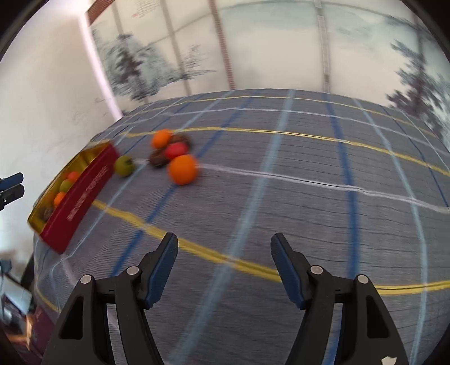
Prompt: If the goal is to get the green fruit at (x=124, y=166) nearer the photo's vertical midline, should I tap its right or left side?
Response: Left

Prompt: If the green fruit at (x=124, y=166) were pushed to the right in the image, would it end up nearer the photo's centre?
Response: Yes

